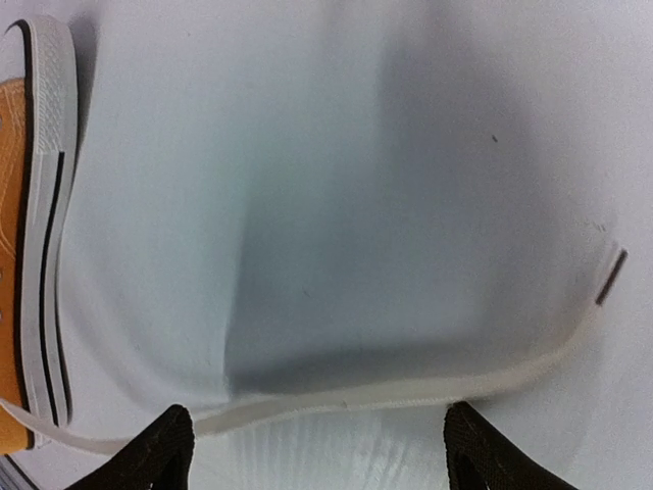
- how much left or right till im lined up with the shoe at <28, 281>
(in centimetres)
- left by 14.4 cm
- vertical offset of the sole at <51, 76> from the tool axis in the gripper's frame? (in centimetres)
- up by 10.6 cm
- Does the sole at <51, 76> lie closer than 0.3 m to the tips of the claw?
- yes
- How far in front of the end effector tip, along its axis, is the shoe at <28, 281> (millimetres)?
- ~48 mm
